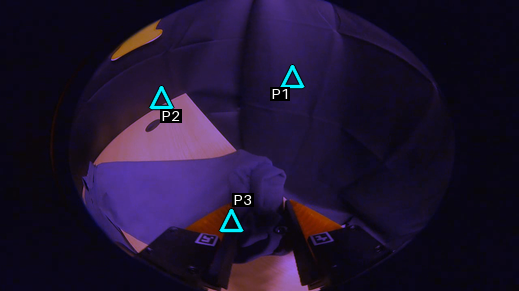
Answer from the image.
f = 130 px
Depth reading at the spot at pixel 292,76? The spot at pixel 292,76 sits about 335 mm away.
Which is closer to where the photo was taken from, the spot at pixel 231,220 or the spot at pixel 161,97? Going with the spot at pixel 231,220.
